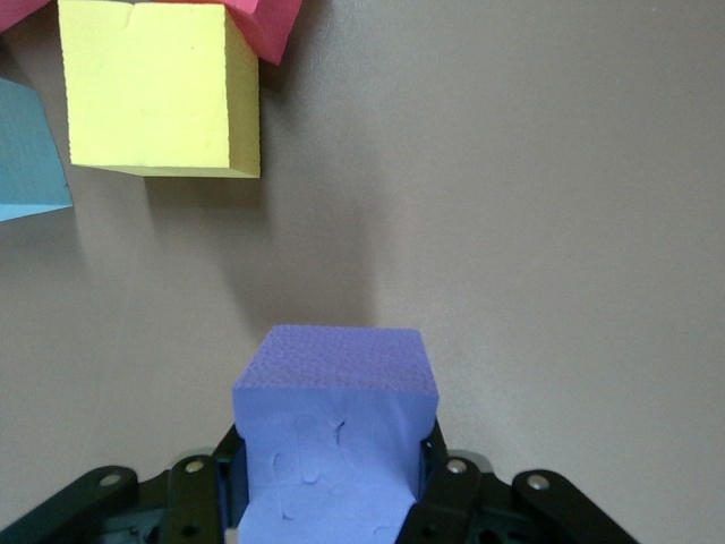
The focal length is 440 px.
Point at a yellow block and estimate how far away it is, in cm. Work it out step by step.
Position in the image: (162, 76)
Opposite edges: (67, 88), (257, 88)
Size in the image = 257 - 67 = 190 px
Real size ≈ 7.9 cm
Distance = focal length · real size / size in the image = 440 · 7.9 / 190 = 18.3 cm
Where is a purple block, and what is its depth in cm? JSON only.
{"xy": [335, 402], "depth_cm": 12.5}
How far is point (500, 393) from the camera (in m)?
0.255
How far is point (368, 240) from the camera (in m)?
0.239
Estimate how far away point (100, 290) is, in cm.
23.9
